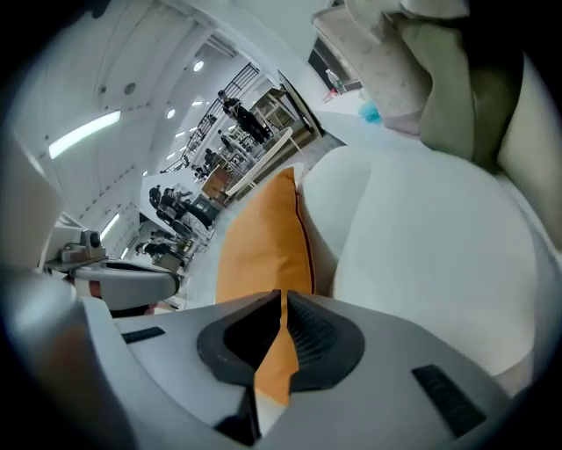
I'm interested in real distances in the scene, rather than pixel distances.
- The spot at pixel (289, 236) to the spot at pixel (292, 192), how far?
- 11.3cm
- The spot at pixel (286, 194) to the spot at pixel (224, 176), how far?
- 290.0cm
- The spot at pixel (299, 204) to the spot at pixel (318, 218), how far?
- 6.2cm
- Say the depth of the spot at pixel (318, 218).
- 26.1cm
- What depth would a depth sensor at the camera report for the spot at pixel (224, 176)?
- 270.1cm
- Is the distance from the camera to the spot at pixel (286, 194) smaller than the distance from the camera to the spot at pixel (289, 236)?
- Nope
- What depth would a depth sensor at the camera report for the spot at pixel (299, 204)?
- 30.1cm
